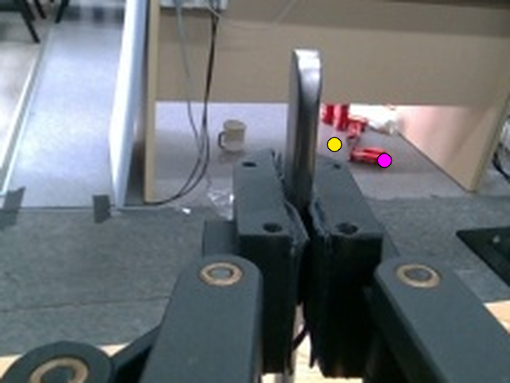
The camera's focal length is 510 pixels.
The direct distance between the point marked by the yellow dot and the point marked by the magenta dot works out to 0.22 m.
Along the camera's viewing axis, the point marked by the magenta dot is 1.97 m out.
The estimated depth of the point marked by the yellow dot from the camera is 2.08 m.
